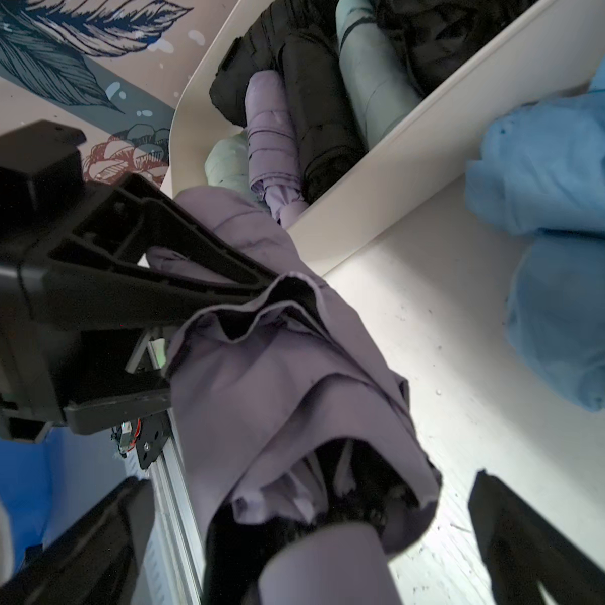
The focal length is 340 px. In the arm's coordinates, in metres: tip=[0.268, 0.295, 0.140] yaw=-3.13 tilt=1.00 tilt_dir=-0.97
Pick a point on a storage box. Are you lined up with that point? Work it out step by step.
Storage box: at (398, 173)
Where the gripper would land if lowered vertically: (309, 492)
Error right in the picture ~ 0.002 m
Error up in the picture ~ 0.140 m
Picture right, in the arm's axes = (cos(yaw), sin(yaw)) = (cos(-3.13), sin(-3.13)) = (-1.000, -0.012)
Picture up, in the arm's axes = (-sin(yaw), cos(yaw)) = (0.012, -1.000)
Move = error right * picture right + error up * picture up = 0.002 * (-1.000, -0.012) + 0.140 * (0.012, -1.000) = (0.000, -0.140) m
Goal = tip + move = (0.268, 0.295) + (0.000, -0.140) = (0.268, 0.155) m
Distance to move = sqrt(0.000**2 + (-0.140)**2) = 0.140 m
Lined up (within 0.02 m)? 0.140 >= 0.02, so no
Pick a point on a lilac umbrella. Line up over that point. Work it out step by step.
Lilac umbrella: at (282, 377)
Where the gripper would land if lowered vertically: (309, 492)
Error right in the picture ~ 0.005 m, after correcting for the viewing angle (in raw pixels, the point is left of the landing spot)
Error up in the picture ~ 0.028 m
Picture right, in the arm's axes = (cos(yaw), sin(yaw)) = (cos(-3.13), sin(-3.13)) = (-1.000, -0.012)
Picture up, in the arm's axes = (-sin(yaw), cos(yaw)) = (0.012, -1.000)
Move = error right * picture right + error up * picture up = 0.005 * (-1.000, -0.012) + 0.028 * (0.012, -1.000) = (-0.005, -0.028) m
Goal = tip + move = (0.268, 0.295) + (-0.005, -0.028) = (0.263, 0.267) m
Distance to move = sqrt((-0.005)**2 + (-0.028)**2) = 0.028 m
Lined up before the move (within 0.02 m)? 0.028 >= 0.02, so no
